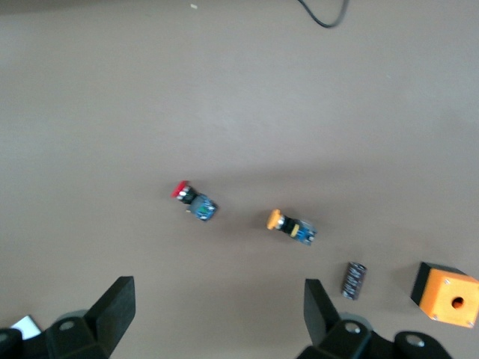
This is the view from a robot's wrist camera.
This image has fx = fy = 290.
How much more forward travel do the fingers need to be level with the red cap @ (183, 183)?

The fingertips would draw even with the red cap @ (183, 183) after a forward move of 35.3 cm.

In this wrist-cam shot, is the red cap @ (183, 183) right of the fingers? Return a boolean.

false

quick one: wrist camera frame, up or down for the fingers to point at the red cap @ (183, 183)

To aim directly at the red cap @ (183, 183), the end effector must shift, in its own camera frame, up.

